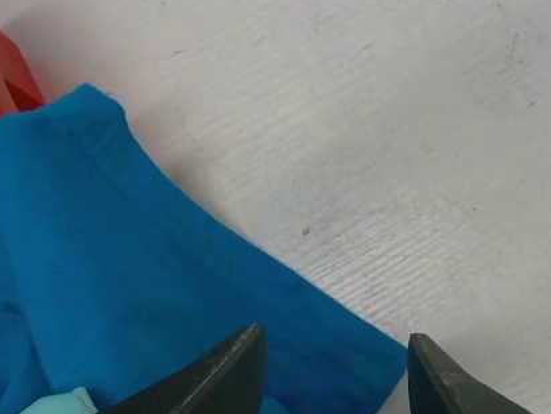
Straight-line distance, gripper fingertips to the cloth at pixel <89, 277>?
A: 43 millimeters
B: 206 millimeters
C: 72 millimeters
D: 122 millimeters
C
